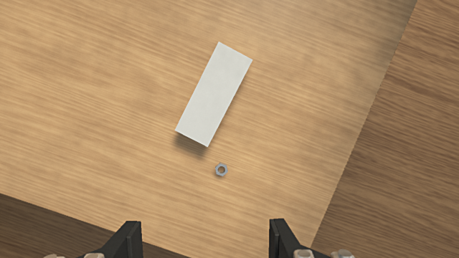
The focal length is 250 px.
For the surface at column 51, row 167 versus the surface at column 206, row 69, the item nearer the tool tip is the surface at column 206, row 69.
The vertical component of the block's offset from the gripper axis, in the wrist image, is 6.8 cm up.
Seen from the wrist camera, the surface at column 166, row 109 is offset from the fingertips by 8.7 cm to the left.
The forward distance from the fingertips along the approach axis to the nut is 28.8 cm.
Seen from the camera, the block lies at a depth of 37.3 cm.
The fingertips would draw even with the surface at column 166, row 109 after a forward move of 29.9 cm.
